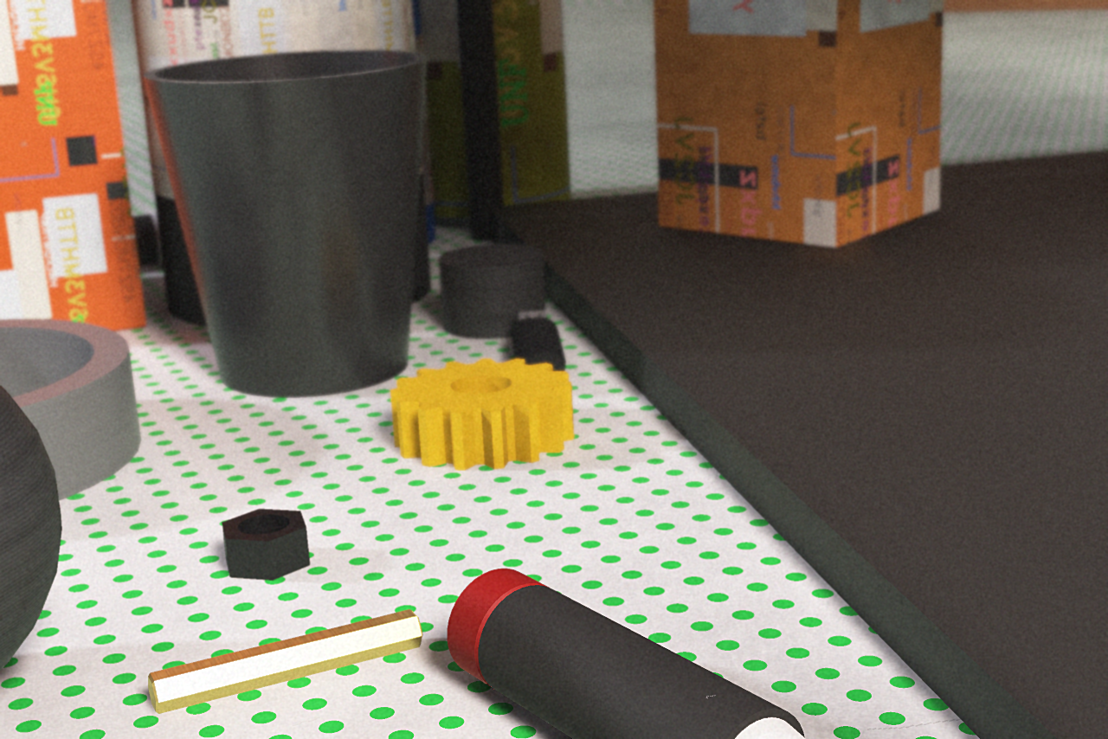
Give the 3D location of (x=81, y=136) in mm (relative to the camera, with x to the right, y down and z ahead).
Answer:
(-143, -71, 484)

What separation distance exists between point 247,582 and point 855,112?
0.278 m

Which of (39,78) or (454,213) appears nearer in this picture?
(39,78)

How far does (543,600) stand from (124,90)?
3.188 ft

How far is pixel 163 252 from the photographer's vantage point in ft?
1.691

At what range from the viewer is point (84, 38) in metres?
0.477

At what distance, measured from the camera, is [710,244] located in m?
0.528

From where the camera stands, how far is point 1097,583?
26.9 centimetres

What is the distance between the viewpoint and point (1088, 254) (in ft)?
1.608

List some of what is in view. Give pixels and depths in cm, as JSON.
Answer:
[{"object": "nut", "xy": [266, 543], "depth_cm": 31.2}]

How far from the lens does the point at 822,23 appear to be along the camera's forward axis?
495 millimetres

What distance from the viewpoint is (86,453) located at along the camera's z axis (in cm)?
36.7

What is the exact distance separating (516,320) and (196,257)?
9.8cm

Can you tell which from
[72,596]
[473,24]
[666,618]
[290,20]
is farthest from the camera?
[473,24]

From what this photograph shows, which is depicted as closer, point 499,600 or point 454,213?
point 499,600

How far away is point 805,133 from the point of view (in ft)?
1.670

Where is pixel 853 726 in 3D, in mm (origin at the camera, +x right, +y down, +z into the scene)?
(47, 56, 251)

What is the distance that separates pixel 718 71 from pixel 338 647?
0.992 feet
